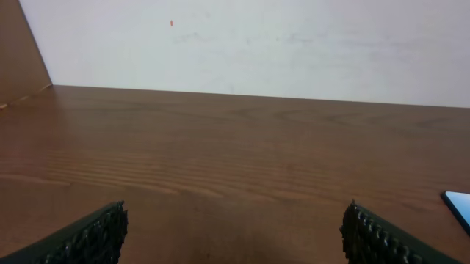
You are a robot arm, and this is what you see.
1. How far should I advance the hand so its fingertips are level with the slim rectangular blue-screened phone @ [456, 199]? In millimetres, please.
176 mm or so.
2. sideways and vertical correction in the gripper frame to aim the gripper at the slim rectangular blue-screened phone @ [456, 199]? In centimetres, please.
Shift 29.6 cm to the right and 14.9 cm down.
